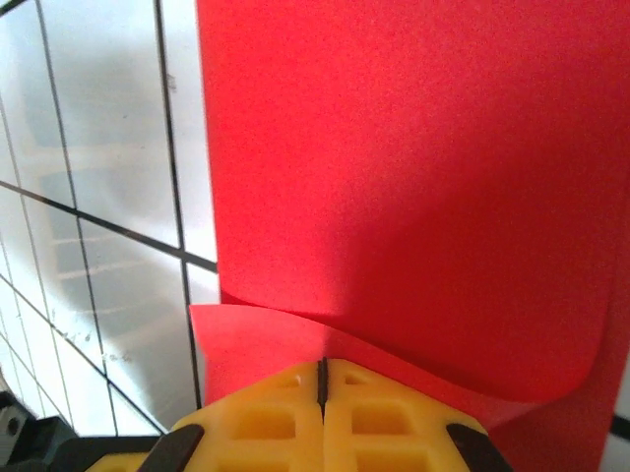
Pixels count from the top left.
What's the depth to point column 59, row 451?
~4.7 inches
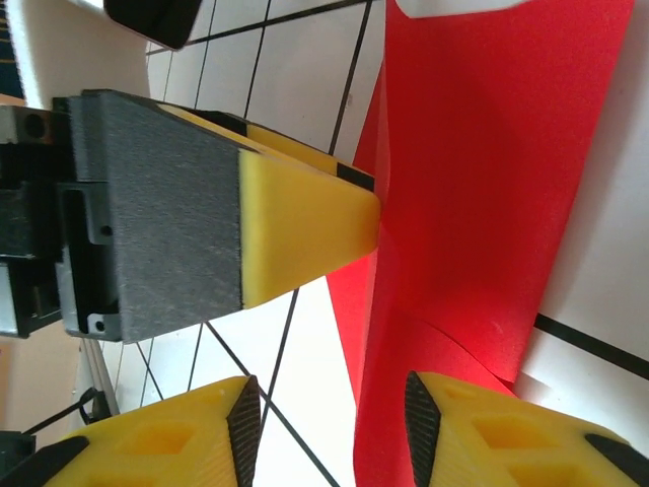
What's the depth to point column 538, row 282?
~4.3 inches
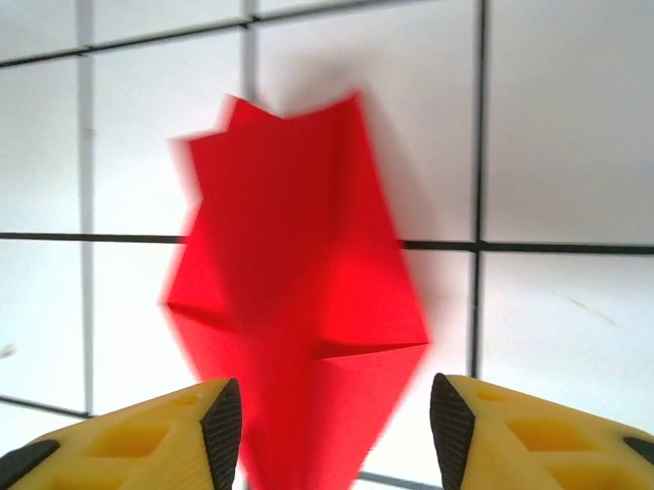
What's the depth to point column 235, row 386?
~3.6 inches
